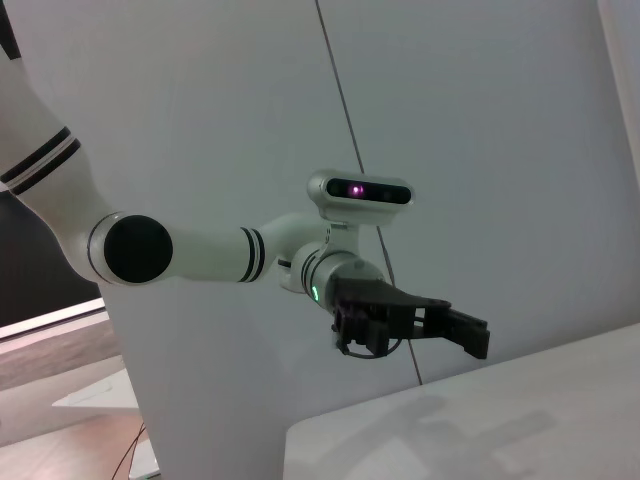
[request] Which is the more faraway one, the point at [64, 435] or the point at [123, 183]?
[reply] the point at [64, 435]
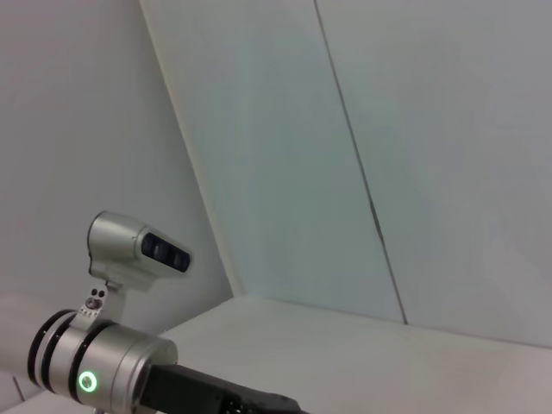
[request] Which is the more faraway one, the point at [408, 289] or the point at [12, 289]?
[reply] the point at [12, 289]
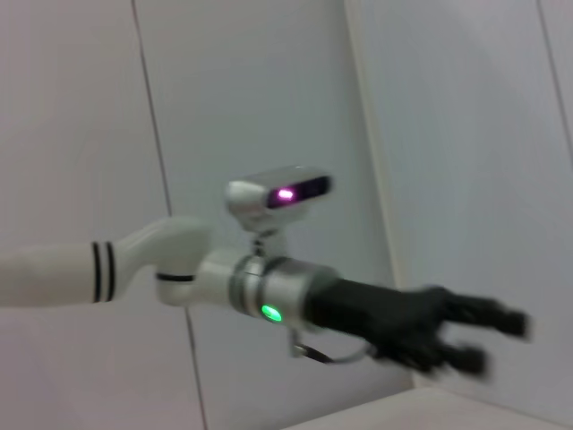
[request] Which is the more faraway one, the point at [509, 94] or the point at [383, 62]?
[reply] the point at [383, 62]
